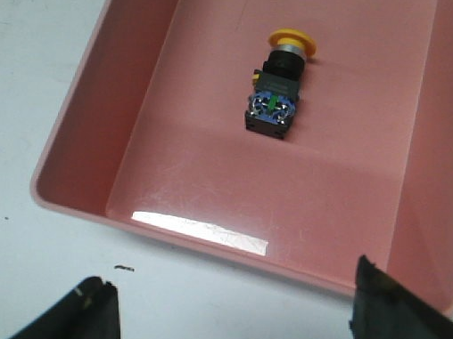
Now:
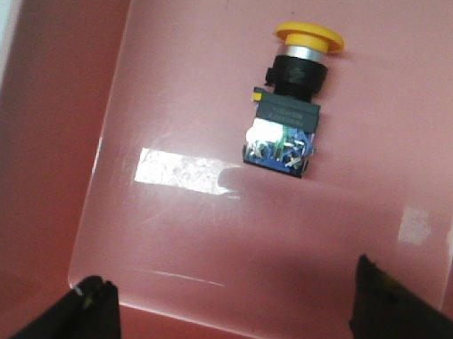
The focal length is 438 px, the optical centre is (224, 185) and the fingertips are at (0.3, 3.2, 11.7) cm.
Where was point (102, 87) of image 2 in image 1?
[147, 73]
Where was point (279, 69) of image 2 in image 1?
[272, 60]
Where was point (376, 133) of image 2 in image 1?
[340, 114]
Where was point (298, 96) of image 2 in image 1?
[285, 76]
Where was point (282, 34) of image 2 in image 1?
[274, 40]
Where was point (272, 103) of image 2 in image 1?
[267, 79]
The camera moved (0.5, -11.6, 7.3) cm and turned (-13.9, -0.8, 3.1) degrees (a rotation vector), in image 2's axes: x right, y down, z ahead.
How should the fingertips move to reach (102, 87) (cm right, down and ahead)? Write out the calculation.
Match in image 1: (147, 73)
Lens distortion: small
With the camera's turn undone = (147, 73) rotated by (13.9, 0.8, -3.1) degrees = (137, -45)
Disparity in y = -45 - 87 = -132 px
Pixels from centre = -45 - 185 = -230 px
Depth = (focal length · move down - pixels from centre · move ahead) / disparity = (438 · (-11.6) - (-230) · 7.3) / (-132) = (-5080.8 - (-1679)) / (-132) = -3401.8 / (-132) = 25.8 cm
Right of the camera = (x - centre x) · depth / focal length = (102 - 224) · 25.8 / 438 = -7.2 cm
Down from the camera = (y - centre y) · depth / focal length = (87 - 185) · 25.8 / 438 = -5.8 cm
Offset = (right, down, depth) - fingertips = (-7.2, -5.8, 25.8) - (0.3, 3.2, 11.7) = (-7.5, -9.0, 14.1) cm
Is that point where the fingertips would close? no
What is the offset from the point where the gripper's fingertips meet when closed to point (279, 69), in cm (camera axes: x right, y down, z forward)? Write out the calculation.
Match in image 1: (272, 60)
Lens distortion: small
With the camera's turn undone = (272, 60) rotated by (13.9, 0.8, -3.1) degrees = (273, -69)
Disparity in y = -69 - 69 = -138 px
Pixels from centre = -69 - 185 = -254 px
Depth = (focal length · move down - pixels from centre · move ahead) / disparity = (438 · (-11.6) - (-254) · 7.3) / (-138) = (-5080.8 - (-1854.2)) / (-138) = -3226.6 / (-138) = 23.4 cm
Right of the camera = (x - centre x) · depth / focal length = (279 - 224) · 23.4 / 438 = 2.9 cm
Down from the camera = (y - centre y) · depth / focal length = (69 - 185) · 23.4 / 438 = -6.2 cm
Offset = (right, down, depth) - fingertips = (2.9, -6.2, 23.4) - (0.3, 3.2, 11.7) = (2.6, -9.4, 11.7) cm
Is that point where the fingertips would close? no
